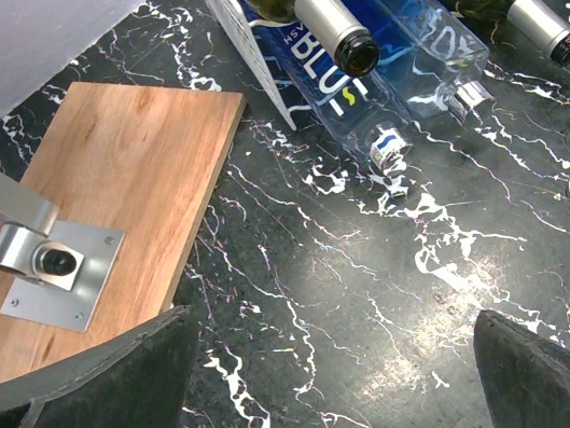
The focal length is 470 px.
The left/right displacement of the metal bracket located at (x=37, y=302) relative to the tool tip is 0.280 m left.
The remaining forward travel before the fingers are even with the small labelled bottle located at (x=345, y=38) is 0.210 m.
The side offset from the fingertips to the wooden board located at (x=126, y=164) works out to 0.217 m left.
